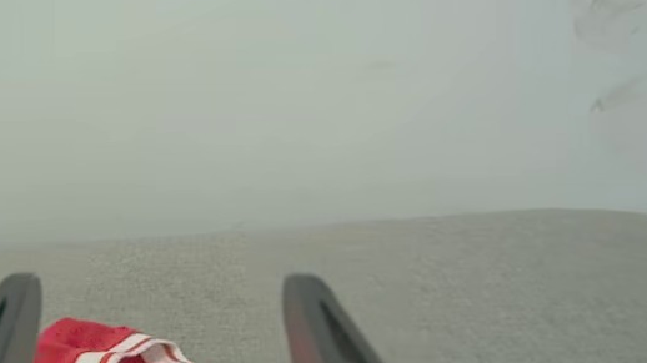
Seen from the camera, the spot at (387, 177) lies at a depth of 65.2 centimeters.
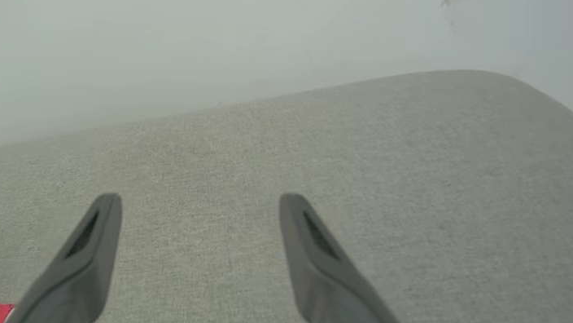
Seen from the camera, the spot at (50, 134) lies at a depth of 59.7 centimeters.
